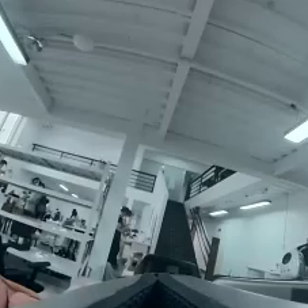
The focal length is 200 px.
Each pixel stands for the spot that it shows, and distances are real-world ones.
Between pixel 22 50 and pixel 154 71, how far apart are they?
138.3 centimetres

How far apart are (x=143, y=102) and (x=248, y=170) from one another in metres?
2.065

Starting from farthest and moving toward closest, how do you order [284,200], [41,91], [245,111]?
[284,200] > [41,91] > [245,111]

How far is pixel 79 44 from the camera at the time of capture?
5.396ft

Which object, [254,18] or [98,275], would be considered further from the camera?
[98,275]

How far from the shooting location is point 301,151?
2.648 m

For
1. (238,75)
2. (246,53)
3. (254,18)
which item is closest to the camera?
(254,18)

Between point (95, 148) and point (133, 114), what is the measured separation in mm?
4674

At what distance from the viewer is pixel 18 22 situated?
1.787 m

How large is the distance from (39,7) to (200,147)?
2811 millimetres

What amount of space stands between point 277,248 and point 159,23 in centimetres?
473.6

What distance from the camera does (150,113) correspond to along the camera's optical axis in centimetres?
296.8

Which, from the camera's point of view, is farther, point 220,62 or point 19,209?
point 19,209

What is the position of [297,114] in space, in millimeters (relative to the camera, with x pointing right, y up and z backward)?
(1696, 492, -2130)

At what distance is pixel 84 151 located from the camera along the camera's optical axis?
7.327 meters

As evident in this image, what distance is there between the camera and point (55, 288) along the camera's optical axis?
2.172 metres

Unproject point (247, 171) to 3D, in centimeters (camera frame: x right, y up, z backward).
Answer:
(160.1, -28.7, -330.6)

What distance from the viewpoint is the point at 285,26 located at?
1.332 meters

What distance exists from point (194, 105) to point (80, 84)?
61.09 inches

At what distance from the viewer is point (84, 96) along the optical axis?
2.929 metres

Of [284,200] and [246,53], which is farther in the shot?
[284,200]

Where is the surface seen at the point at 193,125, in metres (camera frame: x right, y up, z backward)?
(0.577, 0.423, -2.976)

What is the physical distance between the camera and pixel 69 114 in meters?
3.245
